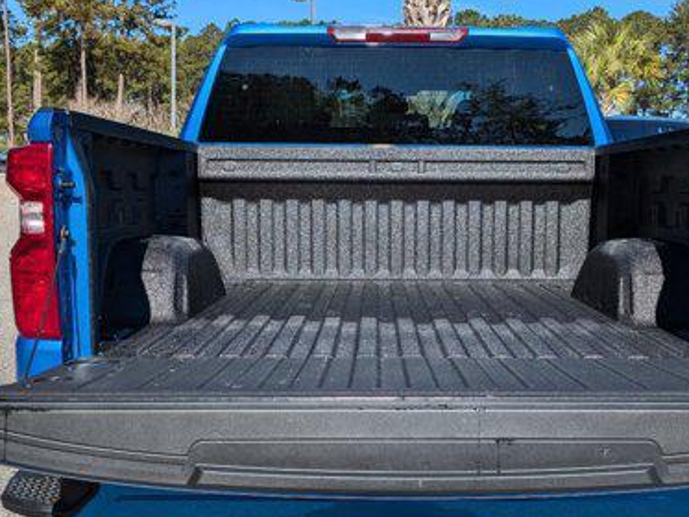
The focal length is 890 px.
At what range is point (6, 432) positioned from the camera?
7.21ft

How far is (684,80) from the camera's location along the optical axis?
71.2m

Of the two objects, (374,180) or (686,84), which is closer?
(374,180)

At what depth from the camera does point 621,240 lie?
3.58 m

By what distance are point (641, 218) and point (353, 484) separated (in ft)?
7.00

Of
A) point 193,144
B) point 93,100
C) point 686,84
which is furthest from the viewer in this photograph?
point 686,84

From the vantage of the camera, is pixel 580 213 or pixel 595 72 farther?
pixel 595 72

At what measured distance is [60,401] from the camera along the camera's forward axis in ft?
7.11

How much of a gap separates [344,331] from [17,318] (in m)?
1.07

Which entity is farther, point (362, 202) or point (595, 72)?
point (595, 72)

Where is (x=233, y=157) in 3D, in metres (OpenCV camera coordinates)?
(-0.50, -0.46, 4.14)

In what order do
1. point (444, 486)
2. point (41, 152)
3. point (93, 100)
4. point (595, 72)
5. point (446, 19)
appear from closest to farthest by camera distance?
point (444, 486) < point (41, 152) < point (446, 19) < point (595, 72) < point (93, 100)

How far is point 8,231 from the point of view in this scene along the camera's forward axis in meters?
17.8

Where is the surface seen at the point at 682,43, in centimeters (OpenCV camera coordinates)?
(2781, -1772, 7200)

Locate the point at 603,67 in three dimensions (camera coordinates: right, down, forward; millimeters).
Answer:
(7580, -5603, 25775)

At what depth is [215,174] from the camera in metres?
4.13

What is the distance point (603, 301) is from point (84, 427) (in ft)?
7.33

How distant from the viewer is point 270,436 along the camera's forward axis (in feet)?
6.89

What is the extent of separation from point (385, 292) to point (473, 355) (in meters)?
1.31

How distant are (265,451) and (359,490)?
9.5 inches

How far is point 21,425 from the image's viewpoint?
219 cm

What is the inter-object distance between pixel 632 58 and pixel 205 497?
27921 millimetres

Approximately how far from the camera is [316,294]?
13.0 ft
